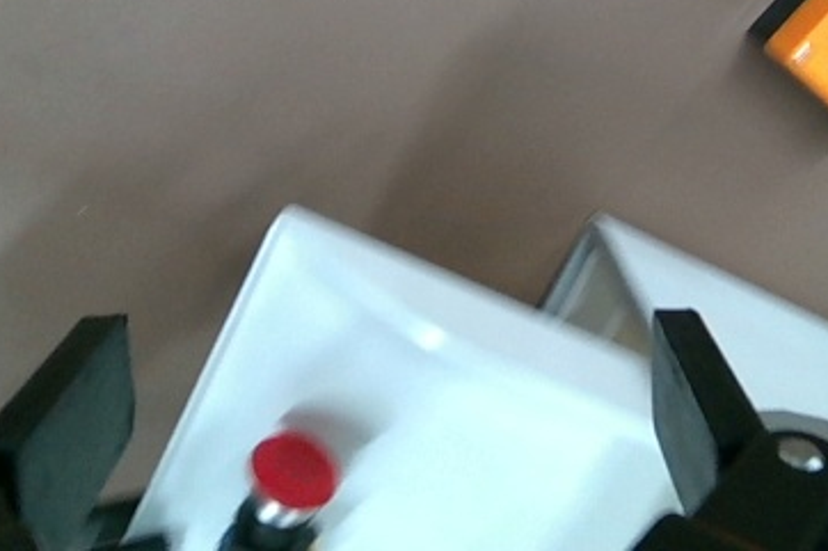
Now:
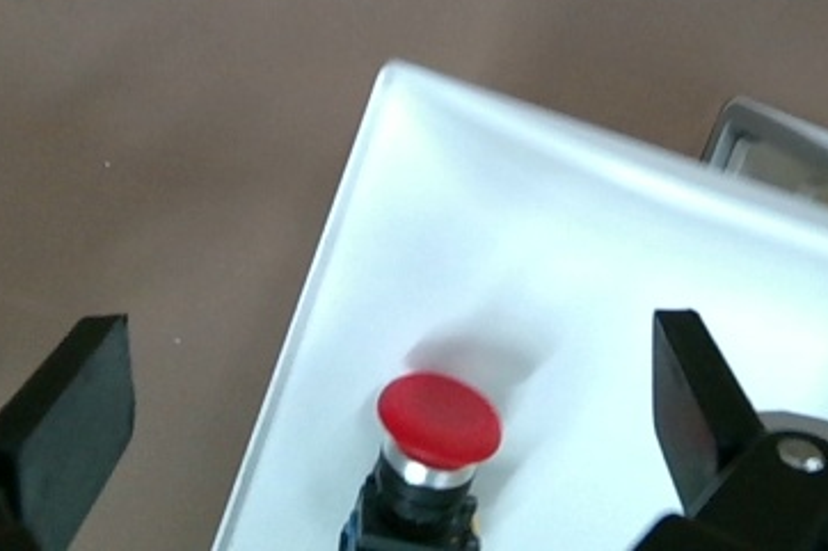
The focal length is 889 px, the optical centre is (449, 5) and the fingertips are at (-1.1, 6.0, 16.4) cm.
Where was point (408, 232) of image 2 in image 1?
[287, 335]
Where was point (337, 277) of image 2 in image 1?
[230, 363]
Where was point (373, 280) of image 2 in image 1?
[257, 366]
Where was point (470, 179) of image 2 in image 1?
[337, 303]
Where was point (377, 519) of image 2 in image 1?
[239, 541]
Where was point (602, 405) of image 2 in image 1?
[417, 474]
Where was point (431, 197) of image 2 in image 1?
[306, 313]
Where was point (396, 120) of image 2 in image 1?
[284, 261]
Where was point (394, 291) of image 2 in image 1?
[272, 377]
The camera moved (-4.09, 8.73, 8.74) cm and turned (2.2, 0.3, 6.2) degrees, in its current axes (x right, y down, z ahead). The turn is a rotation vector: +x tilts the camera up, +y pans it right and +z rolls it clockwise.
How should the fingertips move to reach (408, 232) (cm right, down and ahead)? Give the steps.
Same point in image 1: (287, 335)
Lens distortion: small
Corrected for the turn = (287, 335) rotated by (-2.2, -0.3, -6.2) degrees = (319, 391)
Parallax in y = 391 - 232 = 159 px
Pixels from centre = 391 - 5 = 386 px
Depth = (focal length * move down - pixels from centre * move ahead) / parallax = (889 * 8.73 - 386 * 8.74) / 159 = (7760.97 - 3373.64) / 159 = 4387.33 / 159 = 27.6 cm
Right of the camera = (x - centre x) * depth / focal length = (408 - 449) * 27.6 / 889 = -1.3 cm
Down from the camera = (y - centre y) * depth / focal length = (232 - 5) * 27.6 / 889 = 7.0 cm
Offset = (right, down, depth) - fingertips = (-1.3, 7.0, 27.6) - (-1.1, 6.0, 16.4) = (-0.2, 1.0, 11.2) cm
Between the fingers? no
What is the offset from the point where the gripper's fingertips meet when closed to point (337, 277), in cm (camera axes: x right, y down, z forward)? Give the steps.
Same point in image 1: (230, 363)
Lens distortion: small
Corrected for the turn = (230, 363) rotated by (-2.2, -0.3, -6.2) degrees = (264, 426)
Parallax in y = 426 - 277 = 149 px
Pixels from centre = 426 - 5 = 421 px
Depth = (focal length * move down - pixels from centre * move ahead) / parallax = (889 * 8.73 - 421 * 8.74) / 149 = (7760.97 - 3679.54) / 149 = 4081.43 / 149 = 27.4 cm
Right of the camera = (x - centre x) * depth / focal length = (337 - 449) * 27.4 / 889 = -3.5 cm
Down from the camera = (y - centre y) * depth / focal length = (277 - 5) * 27.4 / 889 = 8.4 cm
Offset = (right, down, depth) - fingertips = (-3.5, 8.4, 27.4) - (-1.1, 6.0, 16.4) = (-2.4, 2.4, 11.0) cm
Between the fingers? no
